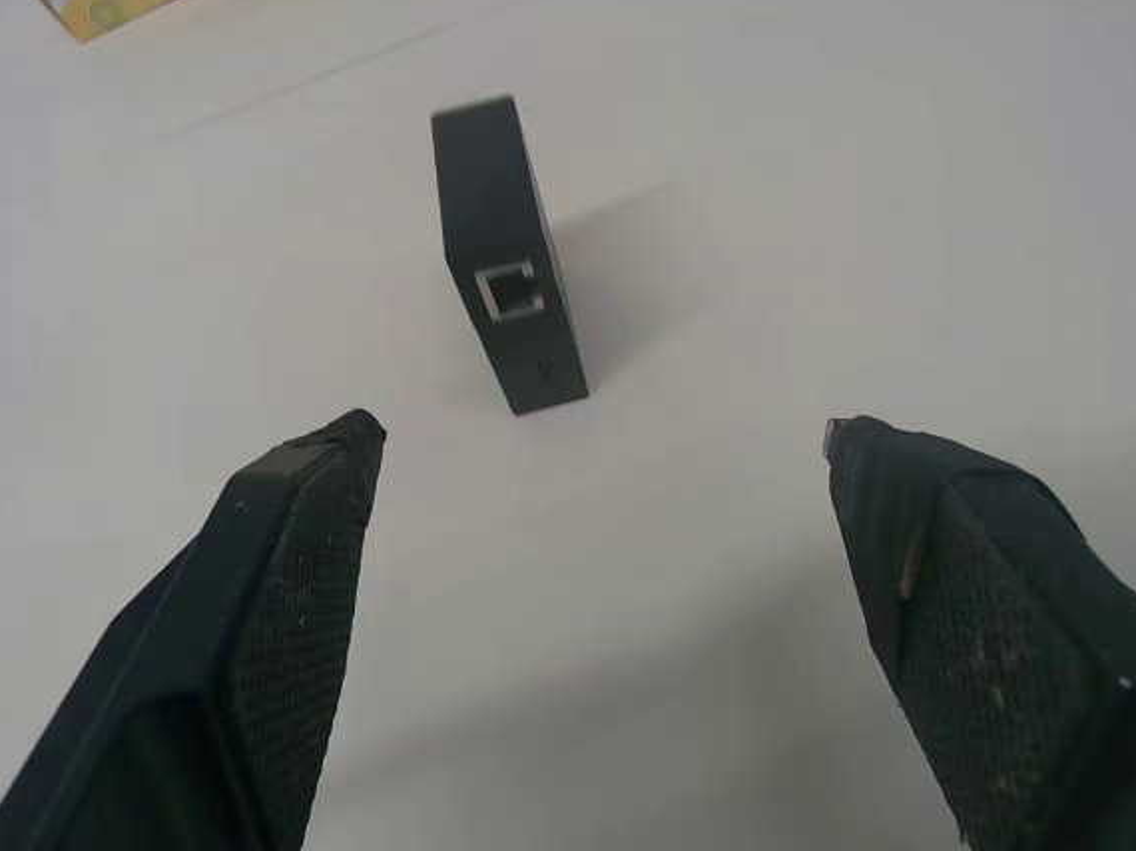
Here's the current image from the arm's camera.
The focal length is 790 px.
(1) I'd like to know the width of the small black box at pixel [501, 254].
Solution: 1.8 cm
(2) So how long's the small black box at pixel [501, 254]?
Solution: 6.4 cm
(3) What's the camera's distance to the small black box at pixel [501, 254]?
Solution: 13.9 cm
